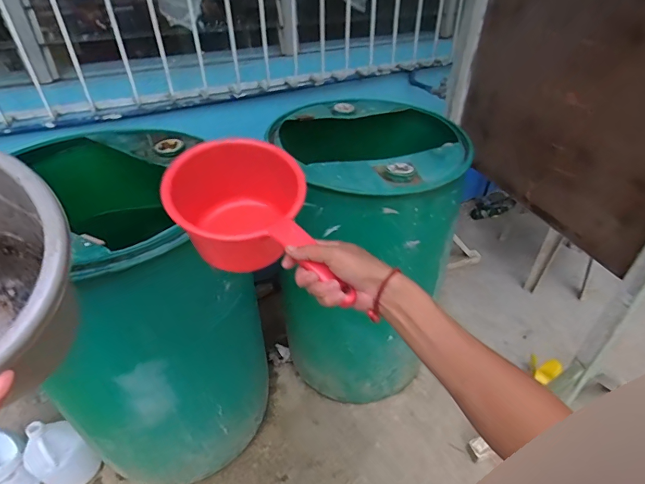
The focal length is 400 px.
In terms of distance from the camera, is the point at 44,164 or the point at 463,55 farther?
the point at 463,55

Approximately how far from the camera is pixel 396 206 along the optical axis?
928 mm

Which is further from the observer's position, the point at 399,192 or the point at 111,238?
the point at 111,238

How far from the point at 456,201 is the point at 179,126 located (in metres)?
0.96

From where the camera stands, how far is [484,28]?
1282 mm

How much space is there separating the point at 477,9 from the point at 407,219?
0.85 metres

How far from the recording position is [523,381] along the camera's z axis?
375 millimetres

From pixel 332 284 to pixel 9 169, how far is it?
0.32 m

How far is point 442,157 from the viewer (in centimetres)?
101.2

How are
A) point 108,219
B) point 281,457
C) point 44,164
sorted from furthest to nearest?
1. point 281,457
2. point 108,219
3. point 44,164

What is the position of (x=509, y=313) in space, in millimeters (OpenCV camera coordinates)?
(883, 336, 1801)

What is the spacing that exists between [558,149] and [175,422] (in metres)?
1.32

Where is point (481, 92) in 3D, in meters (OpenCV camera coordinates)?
(0.559, -0.521, 1.359)

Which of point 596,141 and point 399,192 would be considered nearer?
point 399,192

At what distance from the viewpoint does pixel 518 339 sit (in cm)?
174.3

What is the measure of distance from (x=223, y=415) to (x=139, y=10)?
1.12 m

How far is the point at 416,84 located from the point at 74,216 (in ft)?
4.44

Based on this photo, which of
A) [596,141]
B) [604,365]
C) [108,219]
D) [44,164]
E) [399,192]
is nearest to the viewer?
[399,192]

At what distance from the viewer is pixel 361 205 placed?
0.93m

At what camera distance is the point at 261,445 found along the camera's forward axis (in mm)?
1426

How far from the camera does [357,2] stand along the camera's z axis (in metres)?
1.54

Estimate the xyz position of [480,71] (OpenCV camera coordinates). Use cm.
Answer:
(54.6, -58.4, 133.2)

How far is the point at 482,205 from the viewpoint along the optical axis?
2614 millimetres
